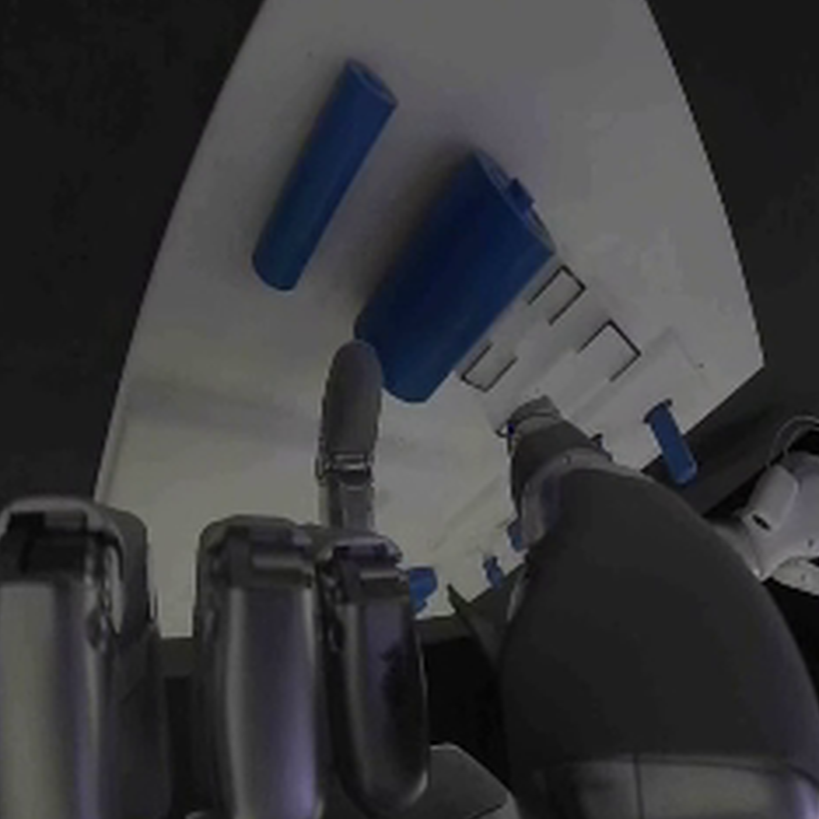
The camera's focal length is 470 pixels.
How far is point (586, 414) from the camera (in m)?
0.260
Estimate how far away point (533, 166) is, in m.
0.135
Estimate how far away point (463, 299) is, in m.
0.126
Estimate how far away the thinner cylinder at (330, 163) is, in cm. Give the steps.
Real size ≈ 5.0 cm
Edge pixels: (269, 285), (374, 76)
Size in pixels = √((374 − 269)² + (285 − 76)²) = 234 px
Depth = focal length × real size / size in pixels = 470 × 5.0 / 234 = 10.0 cm
